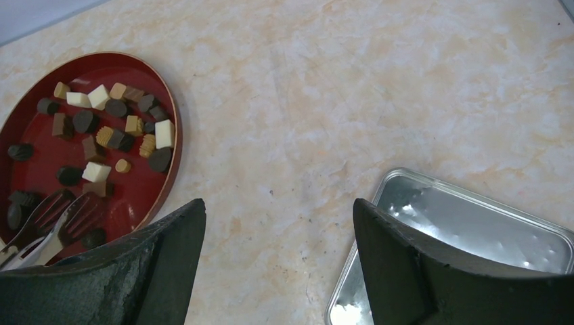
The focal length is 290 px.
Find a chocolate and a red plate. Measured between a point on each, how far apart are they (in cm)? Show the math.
Chocolate: pixel (86, 120), depth ≈ 40.6 cm
Red plate: pixel (142, 186), depth ≈ 38.1 cm
Offset in the image plane ≈ 12.9 cm
Depth offset = 40.6 - 38.1 = 2.5 cm
Straight-line distance = sqrt(offset in the image plane^2 + depth offset^2) = sqrt(12.9^2 + 2.5^2) = 13.1 cm
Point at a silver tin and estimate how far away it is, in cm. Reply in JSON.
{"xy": [489, 229], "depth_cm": 28.6}
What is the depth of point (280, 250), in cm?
32.7
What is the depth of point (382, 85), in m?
0.35
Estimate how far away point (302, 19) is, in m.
0.40
